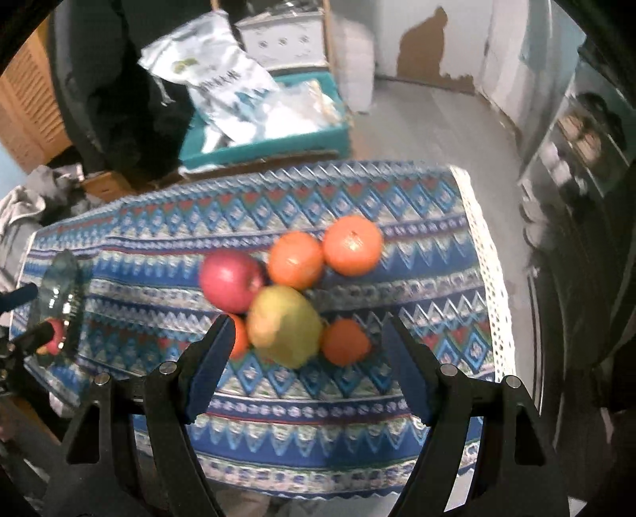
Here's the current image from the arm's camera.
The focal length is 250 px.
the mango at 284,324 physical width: 7.4 cm
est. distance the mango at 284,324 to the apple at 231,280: 6.9 cm
